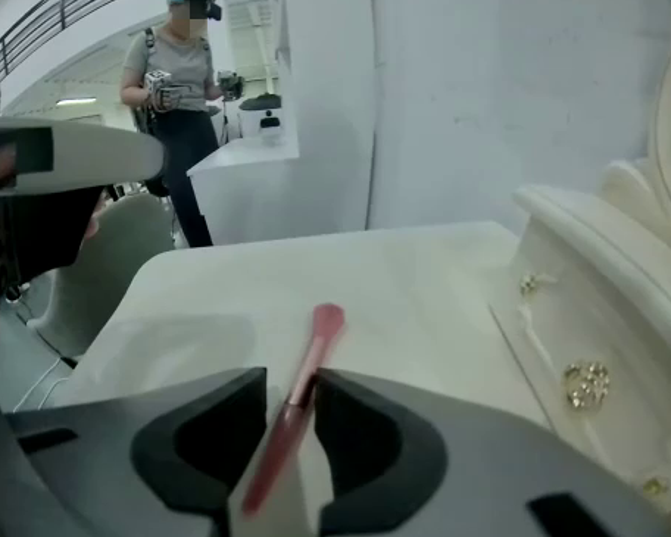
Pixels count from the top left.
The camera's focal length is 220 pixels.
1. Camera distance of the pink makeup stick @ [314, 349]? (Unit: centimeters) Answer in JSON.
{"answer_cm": 11.8}
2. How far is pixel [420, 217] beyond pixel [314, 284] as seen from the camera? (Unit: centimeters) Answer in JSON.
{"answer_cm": 34.0}
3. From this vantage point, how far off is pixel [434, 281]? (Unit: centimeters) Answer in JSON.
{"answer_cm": 17.1}
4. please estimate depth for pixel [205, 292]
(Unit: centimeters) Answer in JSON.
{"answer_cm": 14.4}
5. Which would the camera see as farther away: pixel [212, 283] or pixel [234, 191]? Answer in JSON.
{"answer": "pixel [234, 191]"}
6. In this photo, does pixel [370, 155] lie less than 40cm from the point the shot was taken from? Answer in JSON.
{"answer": false}
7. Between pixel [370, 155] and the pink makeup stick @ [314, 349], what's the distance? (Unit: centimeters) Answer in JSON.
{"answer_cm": 68.8}
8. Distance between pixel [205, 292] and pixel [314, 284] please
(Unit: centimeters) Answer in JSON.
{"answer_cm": 8.2}
